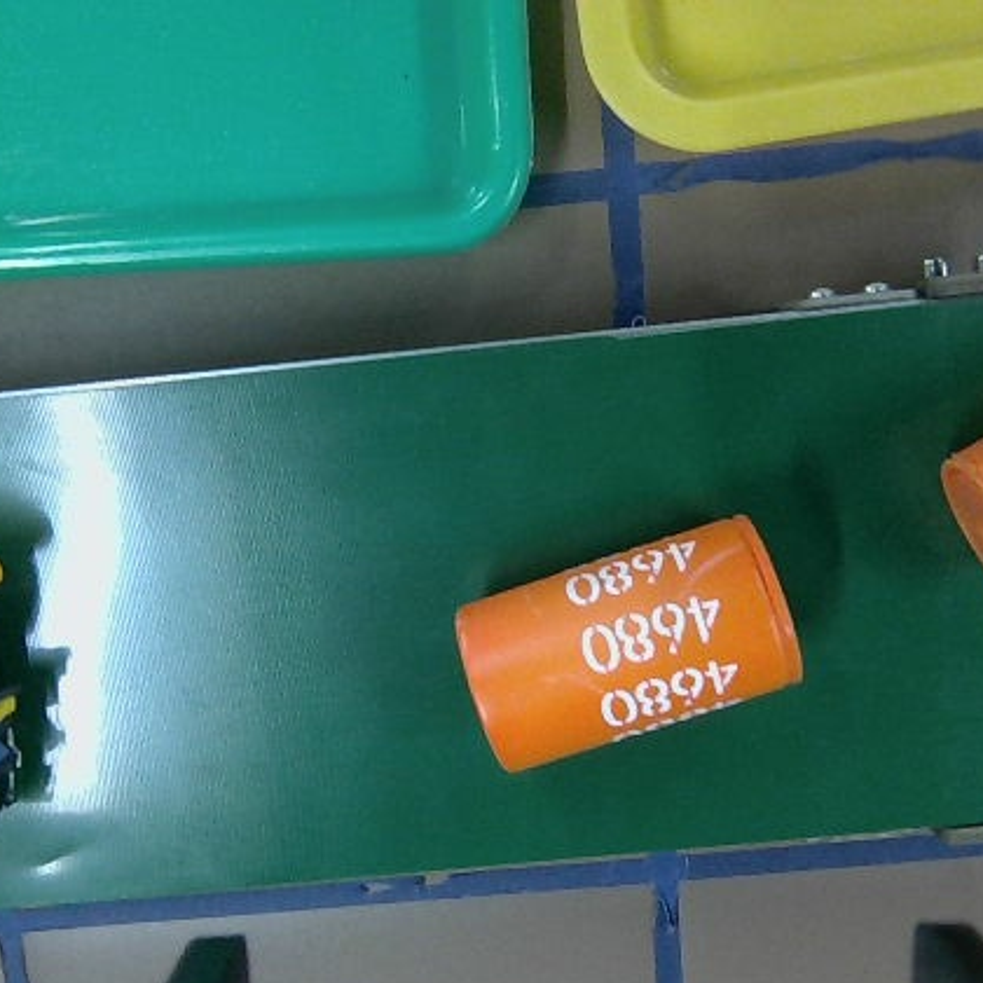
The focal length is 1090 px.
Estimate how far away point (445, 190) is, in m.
0.34
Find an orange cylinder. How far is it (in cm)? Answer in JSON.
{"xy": [663, 633], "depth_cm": 26.4}
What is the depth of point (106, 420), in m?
0.30
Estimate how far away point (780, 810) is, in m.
0.32
